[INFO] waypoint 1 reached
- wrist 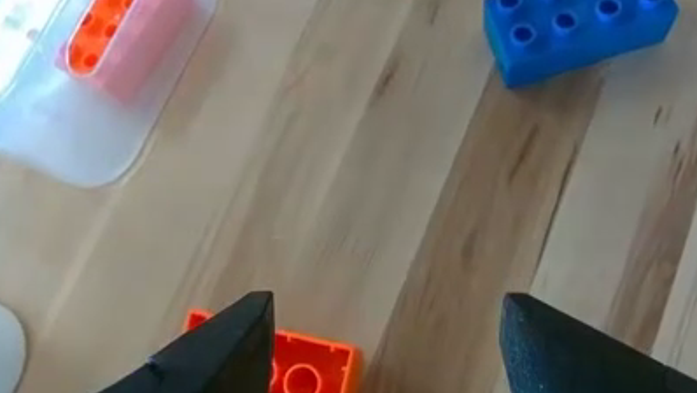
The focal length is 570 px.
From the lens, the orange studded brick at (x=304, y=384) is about 0.192 m away.
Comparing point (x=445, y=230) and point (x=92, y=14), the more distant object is point (x=92, y=14).
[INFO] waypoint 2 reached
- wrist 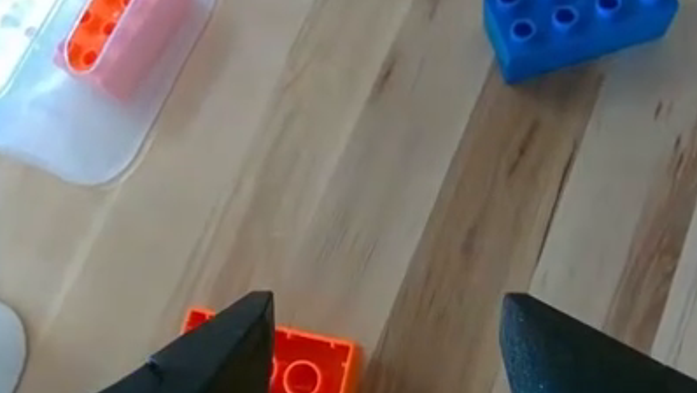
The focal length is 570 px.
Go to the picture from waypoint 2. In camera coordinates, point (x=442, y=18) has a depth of 0.251 m.
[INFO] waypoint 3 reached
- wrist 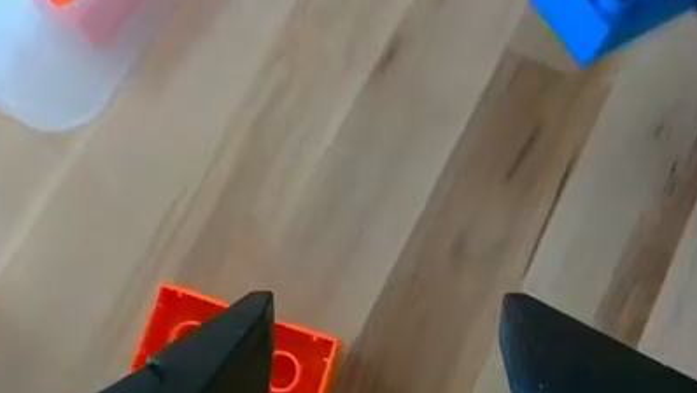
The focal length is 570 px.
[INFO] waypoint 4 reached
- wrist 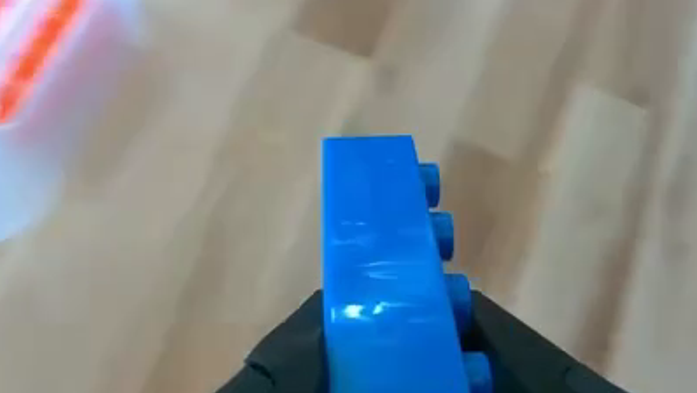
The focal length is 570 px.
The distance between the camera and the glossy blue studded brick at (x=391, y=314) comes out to 0.086 m.
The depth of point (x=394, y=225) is 0.101 m.
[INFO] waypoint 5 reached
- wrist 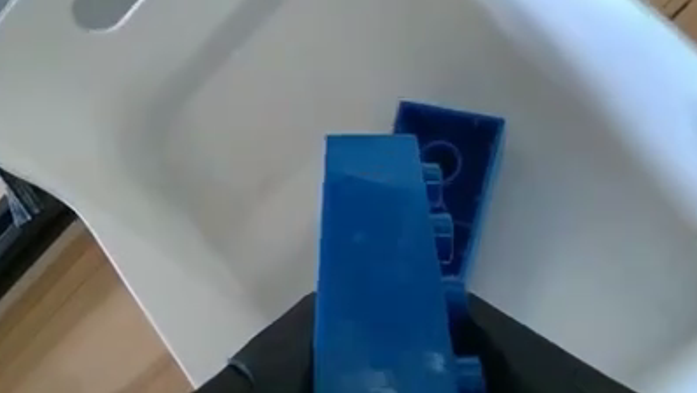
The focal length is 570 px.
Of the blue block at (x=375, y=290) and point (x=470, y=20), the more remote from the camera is point (x=470, y=20).
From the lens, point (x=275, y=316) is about 0.205 m away.
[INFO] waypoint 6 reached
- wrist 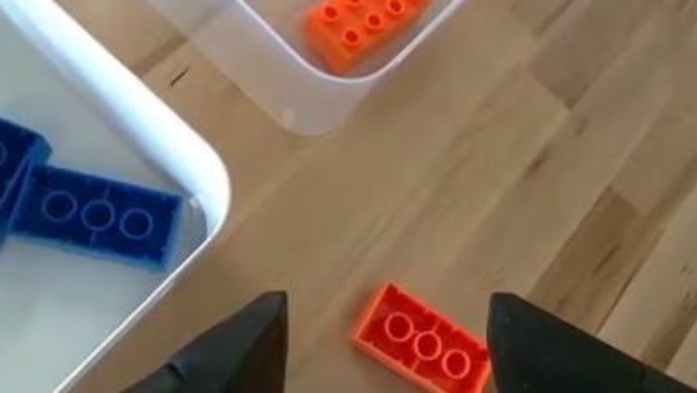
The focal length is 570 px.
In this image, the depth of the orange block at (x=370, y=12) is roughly 0.298 m.
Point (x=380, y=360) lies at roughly 0.263 m from the camera.
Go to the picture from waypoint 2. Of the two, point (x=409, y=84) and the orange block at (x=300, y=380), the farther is point (x=409, y=84).
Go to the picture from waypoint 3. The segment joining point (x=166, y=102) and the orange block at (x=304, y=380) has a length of 0.127 m.
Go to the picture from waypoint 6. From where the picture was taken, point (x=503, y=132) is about 0.328 m away.
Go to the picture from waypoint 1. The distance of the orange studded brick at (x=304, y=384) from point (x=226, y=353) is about 0.124 m.
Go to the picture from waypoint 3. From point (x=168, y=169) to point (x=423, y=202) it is 0.101 m.
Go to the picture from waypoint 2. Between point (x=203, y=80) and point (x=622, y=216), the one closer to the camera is point (x=622, y=216).
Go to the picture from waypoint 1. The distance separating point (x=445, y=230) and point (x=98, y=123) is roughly 0.146 m.
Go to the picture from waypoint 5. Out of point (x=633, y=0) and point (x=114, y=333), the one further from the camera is point (x=114, y=333).
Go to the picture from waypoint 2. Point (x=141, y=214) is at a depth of 0.250 m.
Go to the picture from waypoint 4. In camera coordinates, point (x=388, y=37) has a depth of 0.253 m.
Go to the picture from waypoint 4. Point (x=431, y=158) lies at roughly 0.237 m from the camera.
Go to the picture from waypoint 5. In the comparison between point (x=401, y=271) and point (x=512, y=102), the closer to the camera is point (x=401, y=271).
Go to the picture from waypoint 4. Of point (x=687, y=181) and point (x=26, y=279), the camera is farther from point (x=687, y=181).
